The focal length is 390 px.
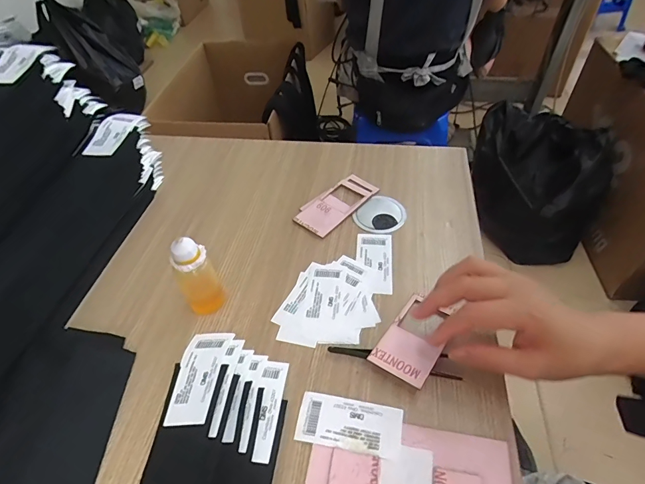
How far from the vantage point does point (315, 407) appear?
326mm

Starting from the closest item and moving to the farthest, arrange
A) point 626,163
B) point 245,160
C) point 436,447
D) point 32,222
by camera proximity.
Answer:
point 436,447
point 32,222
point 245,160
point 626,163

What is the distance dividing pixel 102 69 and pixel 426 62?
5.245 ft

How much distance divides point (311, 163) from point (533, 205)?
107.8 cm

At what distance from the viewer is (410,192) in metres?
0.52

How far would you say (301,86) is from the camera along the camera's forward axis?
136.0 centimetres

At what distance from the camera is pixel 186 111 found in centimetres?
165.7

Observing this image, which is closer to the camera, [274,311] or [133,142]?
[274,311]

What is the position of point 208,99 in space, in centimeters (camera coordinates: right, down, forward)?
(-48.0, -60.2, 164.3)

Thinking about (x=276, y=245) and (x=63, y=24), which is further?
(x=63, y=24)

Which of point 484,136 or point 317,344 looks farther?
point 484,136

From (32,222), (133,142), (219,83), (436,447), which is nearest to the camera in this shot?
(436,447)

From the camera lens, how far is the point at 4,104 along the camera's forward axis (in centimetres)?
38.7

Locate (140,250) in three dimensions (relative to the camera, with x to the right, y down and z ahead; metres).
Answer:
(-0.221, 0.011, 0.472)

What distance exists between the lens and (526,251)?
1296mm

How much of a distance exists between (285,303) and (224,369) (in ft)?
0.31

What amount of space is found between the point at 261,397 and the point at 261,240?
19.3 cm

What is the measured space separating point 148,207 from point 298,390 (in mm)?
326

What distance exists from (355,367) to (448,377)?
8.1 cm

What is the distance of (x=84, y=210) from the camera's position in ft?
1.46

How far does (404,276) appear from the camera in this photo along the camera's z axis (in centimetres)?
41.7

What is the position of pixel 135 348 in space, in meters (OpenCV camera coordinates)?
(-0.180, 0.102, 0.373)

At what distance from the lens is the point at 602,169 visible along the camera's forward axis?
1138 millimetres
